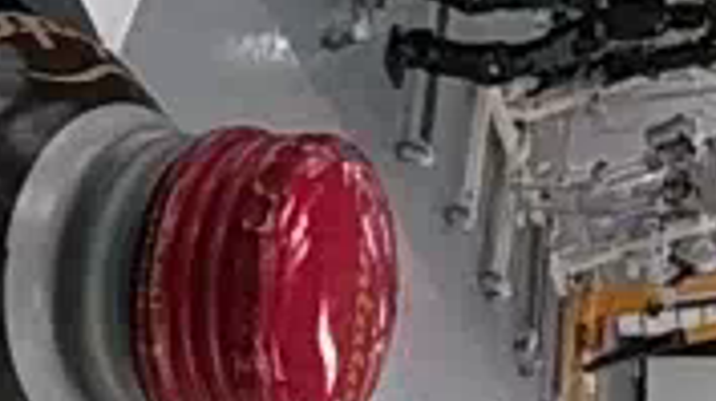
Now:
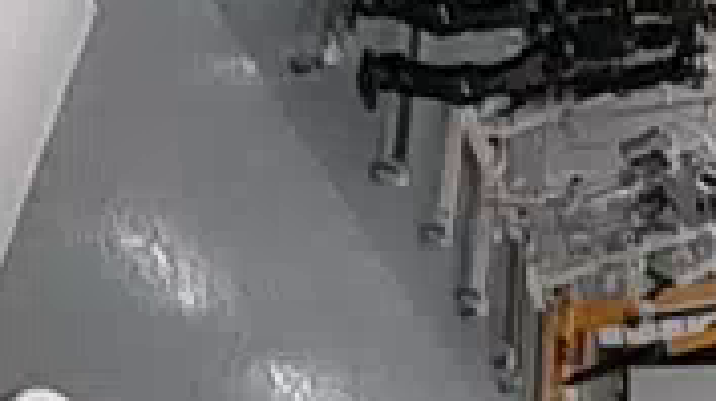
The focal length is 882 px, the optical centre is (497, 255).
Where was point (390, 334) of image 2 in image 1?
[413, 313]
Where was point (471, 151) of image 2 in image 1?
[496, 134]
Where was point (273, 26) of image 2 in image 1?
out of view
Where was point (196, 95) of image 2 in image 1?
[228, 66]
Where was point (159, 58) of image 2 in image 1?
[193, 28]
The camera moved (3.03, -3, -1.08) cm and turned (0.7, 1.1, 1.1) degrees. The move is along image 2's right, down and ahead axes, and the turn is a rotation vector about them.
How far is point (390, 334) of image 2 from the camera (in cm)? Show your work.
In image 1: (413, 313)
Lens distortion: small
With the camera's turn undone = (413, 313) rotated by (-0.7, -1.1, -1.1) degrees = (397, 326)
Parallax in y = 326 - 334 = -8 px, too small to triangulate
Estimated depth ≈ 331.1 cm
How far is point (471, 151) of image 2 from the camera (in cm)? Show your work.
In image 1: (496, 134)
Lens distortion: small
With the camera's turn undone = (496, 134) rotated by (-0.7, -1.1, -1.1) degrees = (477, 145)
Parallax in x = 477 - 471 = 6 px, too small to triangulate
Estimated depth ≈ 435.3 cm
